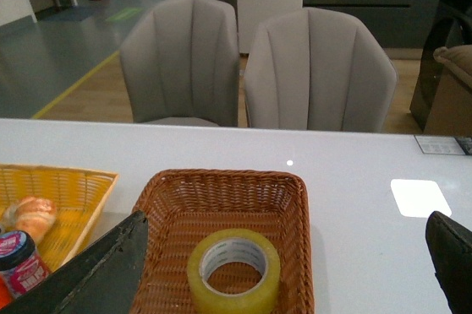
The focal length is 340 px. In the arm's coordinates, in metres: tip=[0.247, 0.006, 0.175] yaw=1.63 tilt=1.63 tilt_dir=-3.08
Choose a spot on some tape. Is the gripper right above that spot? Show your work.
Tape: pixel (234, 278)
Spot straight below the gripper: below the picture
Error right in the picture: about -0.049 m
Error up in the picture: about 0.244 m
Picture right, in the arm's axes = (cos(yaw), sin(yaw)) = (cos(1.63), sin(1.63)) = (-0.059, 0.998)
Picture up, in the arm's axes = (-sin(yaw), cos(yaw)) = (-0.998, -0.059)
Move = error right * picture right + error up * picture up = -0.049 * (-0.059, 0.998) + 0.244 * (-0.998, -0.059) = (-0.241, -0.063) m
New position = tip + move = (0.247, 0.006) + (-0.241, -0.063) = (0.006, -0.057) m
Length of the move = sqrt((-0.241)^2 + (-0.063)^2) = 0.249 m
Lined up (within 0.02 m)? 0.249 >= 0.02, so no
